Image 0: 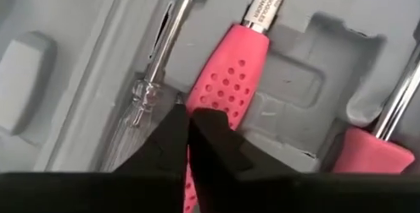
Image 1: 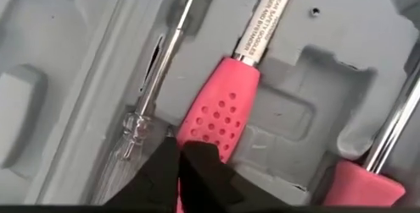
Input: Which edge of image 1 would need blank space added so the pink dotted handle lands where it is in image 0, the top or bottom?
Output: bottom
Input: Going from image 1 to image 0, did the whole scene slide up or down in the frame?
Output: up
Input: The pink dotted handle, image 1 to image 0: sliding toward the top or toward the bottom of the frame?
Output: toward the top
